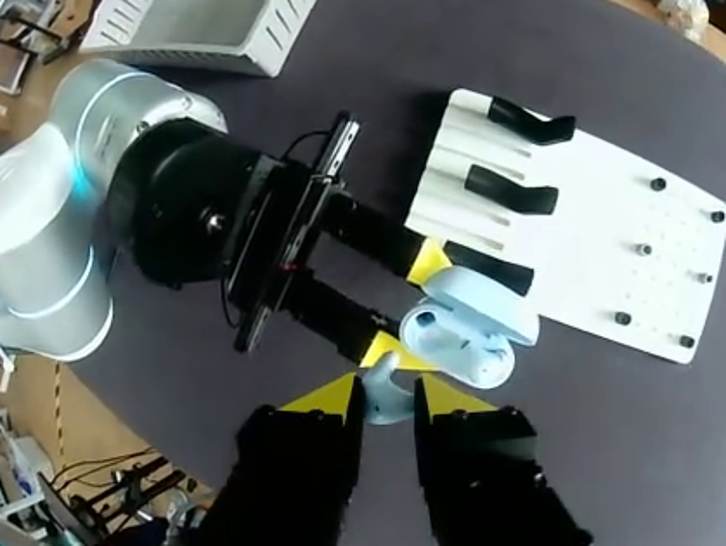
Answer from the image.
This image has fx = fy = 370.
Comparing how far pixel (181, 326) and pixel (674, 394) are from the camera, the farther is pixel (181, 326).
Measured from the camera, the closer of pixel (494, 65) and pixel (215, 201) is pixel (215, 201).
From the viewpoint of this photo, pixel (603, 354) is 0.258 m away.
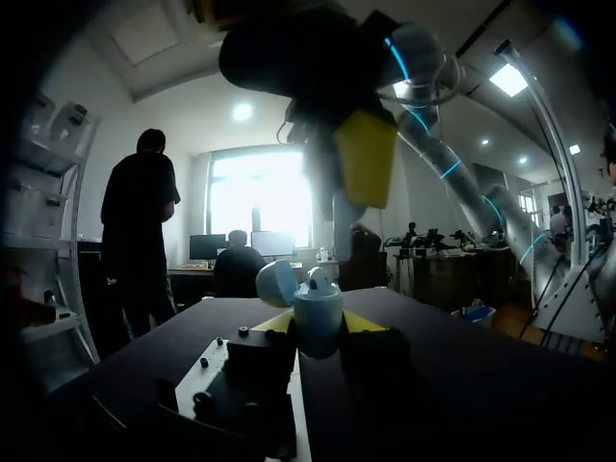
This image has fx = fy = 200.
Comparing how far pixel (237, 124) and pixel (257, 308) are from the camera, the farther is pixel (237, 124).
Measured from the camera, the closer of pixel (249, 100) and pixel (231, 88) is pixel (231, 88).
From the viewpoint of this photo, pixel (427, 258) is 1.748 m away.
